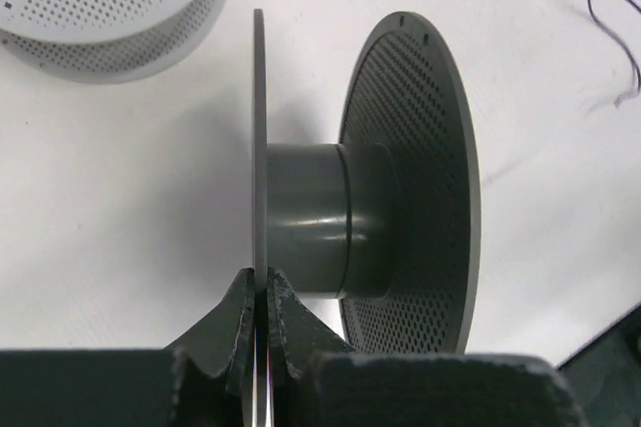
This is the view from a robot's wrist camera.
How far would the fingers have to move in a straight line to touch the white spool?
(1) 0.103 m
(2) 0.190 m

2

